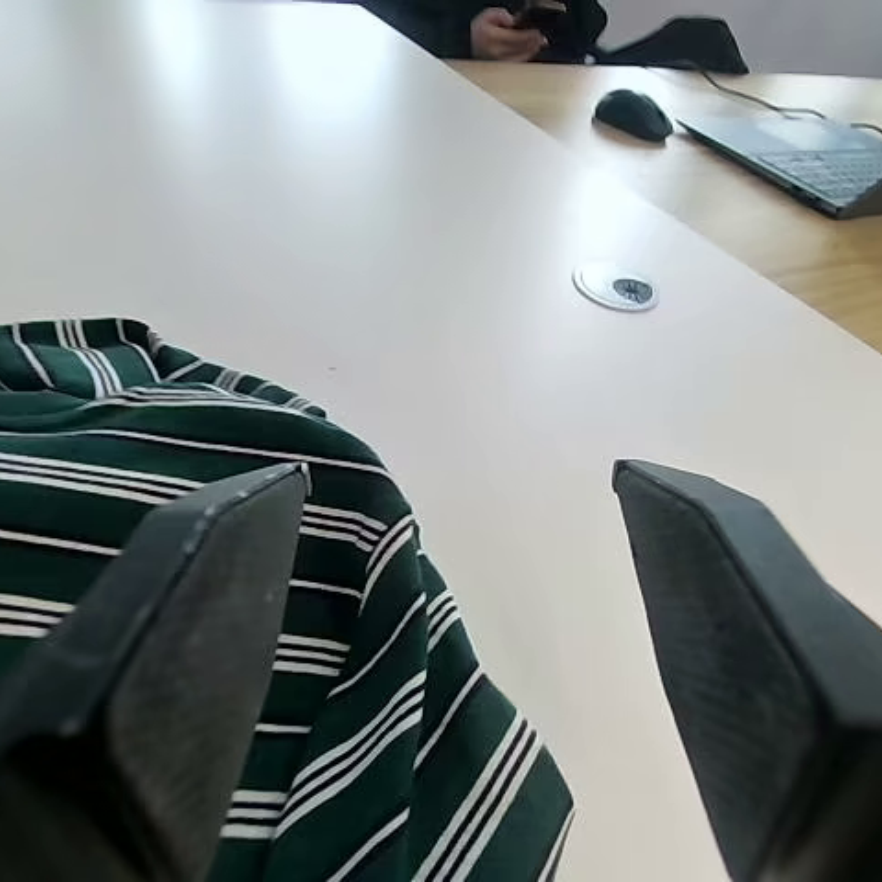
Q: Determine the length of the mouse. Measure in inches. Leave out the unit.
A: 3.5
Q: Please report the distance between the lens and the mouse. Measure in inches. Leave out the unit.
A: 24.0
